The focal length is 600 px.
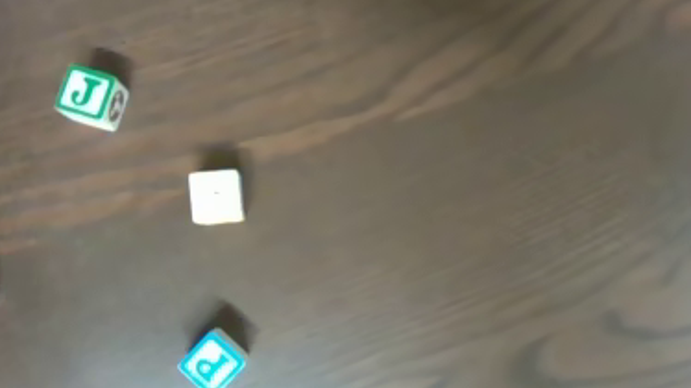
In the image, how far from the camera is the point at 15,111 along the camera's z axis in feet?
1.346

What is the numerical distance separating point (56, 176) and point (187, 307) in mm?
121

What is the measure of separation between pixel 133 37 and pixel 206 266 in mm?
163

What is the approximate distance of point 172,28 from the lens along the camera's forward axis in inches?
16.74

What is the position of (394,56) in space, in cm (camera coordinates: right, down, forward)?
(3.6, -9.8, 43.4)

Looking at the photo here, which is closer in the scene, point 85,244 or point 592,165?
point 85,244

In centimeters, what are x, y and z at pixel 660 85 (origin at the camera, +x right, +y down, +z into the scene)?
(24.1, -8.3, 44.7)

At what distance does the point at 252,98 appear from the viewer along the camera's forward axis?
42.3 centimetres

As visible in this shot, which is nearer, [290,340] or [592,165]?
[290,340]

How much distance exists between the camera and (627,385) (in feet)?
1.368

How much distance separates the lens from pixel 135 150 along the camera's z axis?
41.3 cm

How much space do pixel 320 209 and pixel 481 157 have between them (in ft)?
0.398

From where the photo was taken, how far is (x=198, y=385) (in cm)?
36.7

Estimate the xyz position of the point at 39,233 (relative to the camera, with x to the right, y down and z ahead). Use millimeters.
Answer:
(-198, 26, 402)

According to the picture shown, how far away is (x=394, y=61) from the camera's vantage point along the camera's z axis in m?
0.434

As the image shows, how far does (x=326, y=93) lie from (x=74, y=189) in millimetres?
179

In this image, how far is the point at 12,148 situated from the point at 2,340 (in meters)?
0.124

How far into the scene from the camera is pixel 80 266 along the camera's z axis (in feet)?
1.314

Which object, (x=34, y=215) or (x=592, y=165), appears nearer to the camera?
(x=34, y=215)

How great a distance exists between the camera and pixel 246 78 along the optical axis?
1.392 feet
